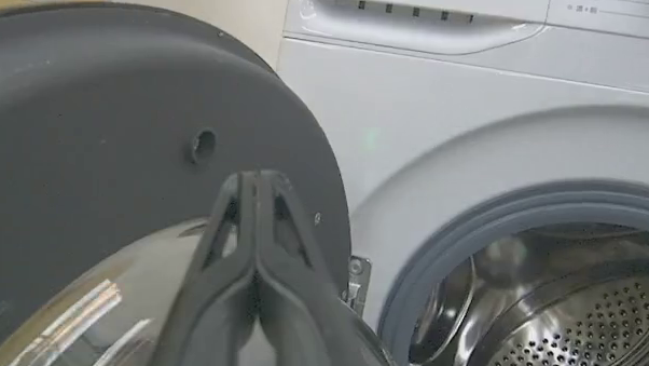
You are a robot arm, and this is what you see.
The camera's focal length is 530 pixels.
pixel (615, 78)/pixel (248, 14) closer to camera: Pixel (615, 78).
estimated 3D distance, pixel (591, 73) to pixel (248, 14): 25 inches.
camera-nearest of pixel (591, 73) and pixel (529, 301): Pixel (591, 73).
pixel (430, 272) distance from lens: 19 inches.
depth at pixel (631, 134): 17 inches.
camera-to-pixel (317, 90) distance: 17 inches.
